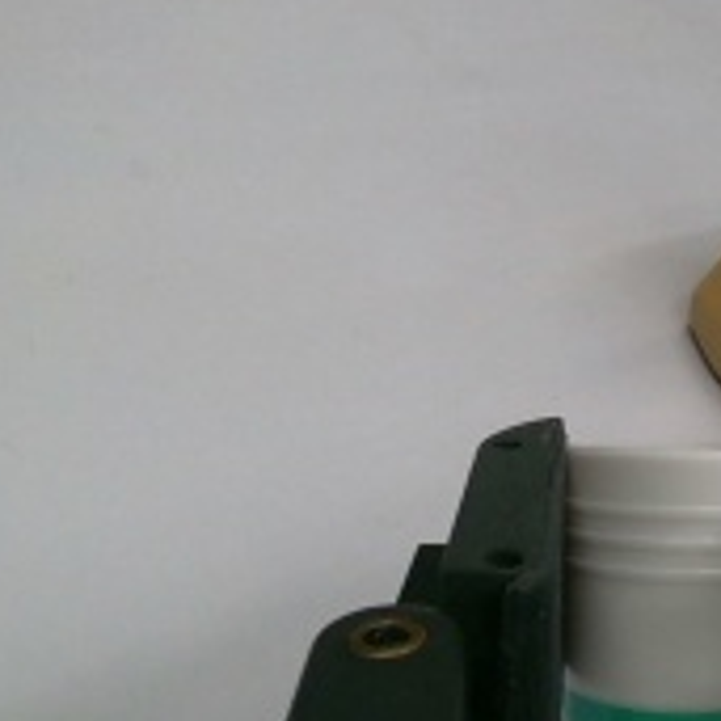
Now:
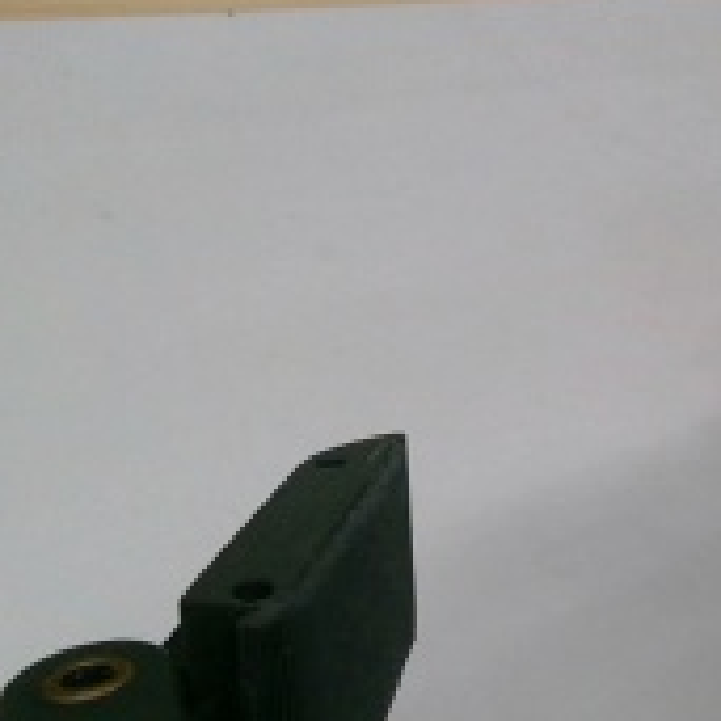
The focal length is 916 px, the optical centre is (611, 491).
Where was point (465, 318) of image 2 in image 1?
[294, 254]
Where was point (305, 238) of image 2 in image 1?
[113, 157]
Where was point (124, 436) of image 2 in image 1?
out of view
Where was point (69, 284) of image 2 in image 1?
out of view
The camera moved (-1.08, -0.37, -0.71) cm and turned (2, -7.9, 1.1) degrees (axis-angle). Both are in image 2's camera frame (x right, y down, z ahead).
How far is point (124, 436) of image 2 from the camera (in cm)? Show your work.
Same point in image 1: out of view, so can't triangulate
Depth by eye ≈ 22.5 cm
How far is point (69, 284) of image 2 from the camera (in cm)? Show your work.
Same point in image 1: out of view, so can't triangulate
Depth by eye ≈ 24.8 cm
